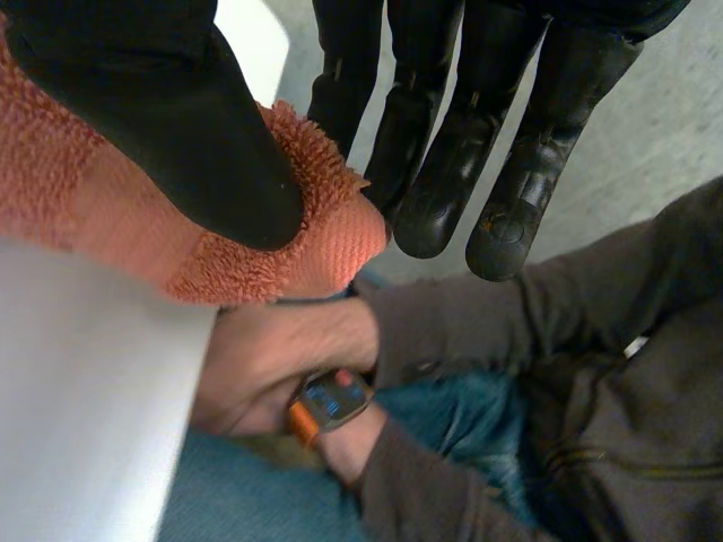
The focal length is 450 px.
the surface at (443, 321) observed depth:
37 centimeters.
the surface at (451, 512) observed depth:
29 centimeters.
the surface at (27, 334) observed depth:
15 centimeters.
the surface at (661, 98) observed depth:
69 centimeters.
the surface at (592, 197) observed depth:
83 centimeters.
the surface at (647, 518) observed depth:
30 centimeters.
